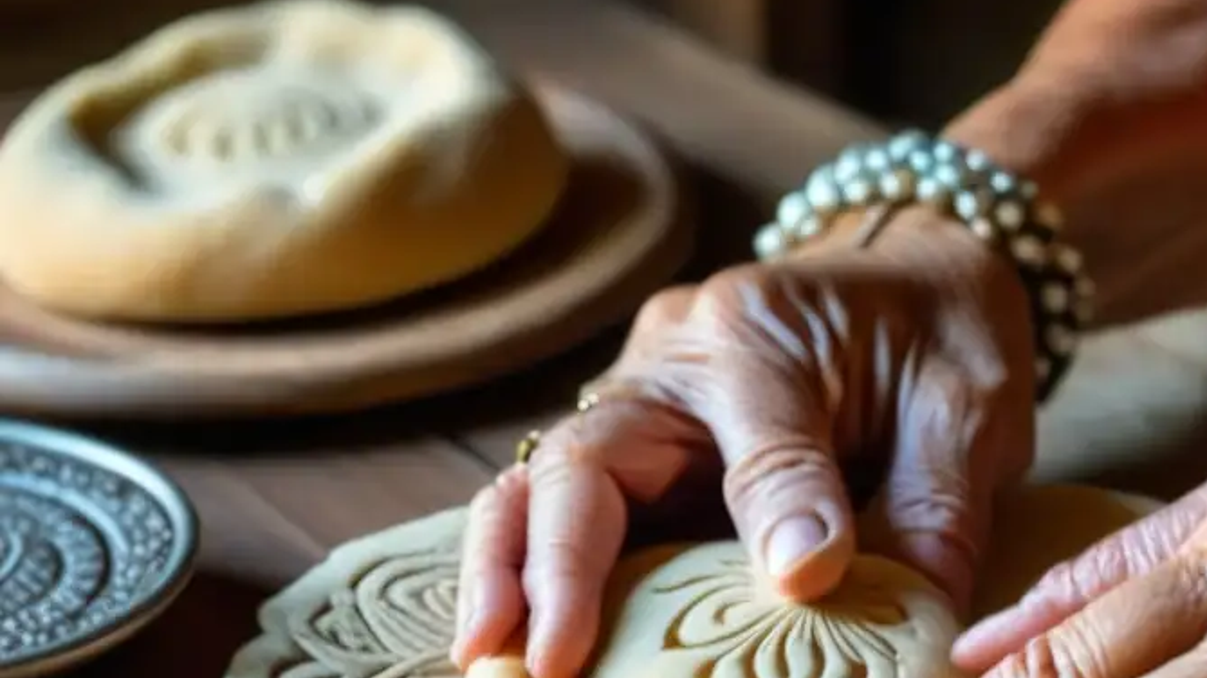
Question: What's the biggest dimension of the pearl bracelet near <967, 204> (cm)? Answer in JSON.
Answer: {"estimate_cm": 8.0}

